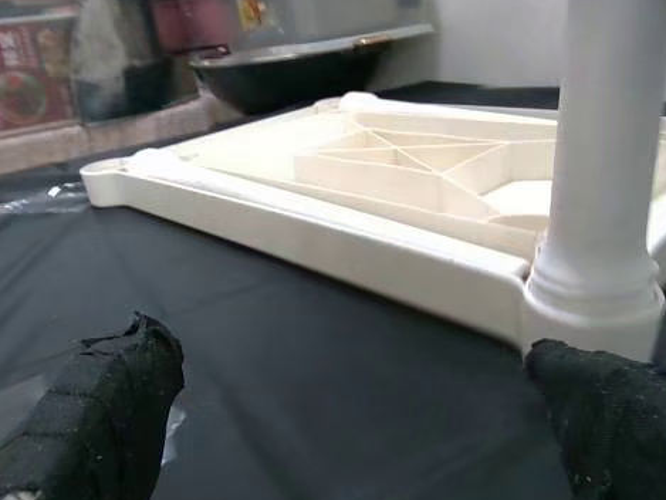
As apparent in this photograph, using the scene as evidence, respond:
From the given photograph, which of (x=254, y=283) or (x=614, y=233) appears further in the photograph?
(x=254, y=283)

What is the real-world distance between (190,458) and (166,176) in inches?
12.29

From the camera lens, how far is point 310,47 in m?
0.855

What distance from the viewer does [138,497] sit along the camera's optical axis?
7.9 cm

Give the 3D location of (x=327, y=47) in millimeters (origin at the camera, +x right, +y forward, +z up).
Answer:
(-8, 854, 292)

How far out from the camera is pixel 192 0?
108.4cm

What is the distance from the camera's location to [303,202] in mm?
389

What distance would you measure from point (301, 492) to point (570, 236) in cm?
13.9

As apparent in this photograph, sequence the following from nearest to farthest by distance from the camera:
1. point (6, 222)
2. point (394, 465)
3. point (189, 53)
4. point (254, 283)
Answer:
point (394, 465) → point (254, 283) → point (6, 222) → point (189, 53)

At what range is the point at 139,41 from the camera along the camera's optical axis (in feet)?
3.593

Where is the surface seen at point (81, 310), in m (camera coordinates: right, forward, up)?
(-0.157, 0.359, -0.038)

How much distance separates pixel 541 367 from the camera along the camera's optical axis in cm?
10.3

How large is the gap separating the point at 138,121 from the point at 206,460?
3.117ft

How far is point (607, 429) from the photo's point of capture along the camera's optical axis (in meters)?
0.080

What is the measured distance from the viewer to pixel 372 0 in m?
0.906

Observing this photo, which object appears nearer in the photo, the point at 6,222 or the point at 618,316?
the point at 618,316

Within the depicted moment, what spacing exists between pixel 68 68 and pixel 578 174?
1.013 m

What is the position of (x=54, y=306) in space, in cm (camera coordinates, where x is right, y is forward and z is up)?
(-17.9, 36.9, -3.6)

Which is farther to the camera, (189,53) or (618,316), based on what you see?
(189,53)

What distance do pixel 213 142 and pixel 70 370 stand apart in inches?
20.79

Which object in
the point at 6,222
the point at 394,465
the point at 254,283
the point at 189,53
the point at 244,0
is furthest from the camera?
the point at 189,53

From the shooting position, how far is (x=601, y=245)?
21.9cm

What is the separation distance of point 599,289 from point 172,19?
1.117 meters
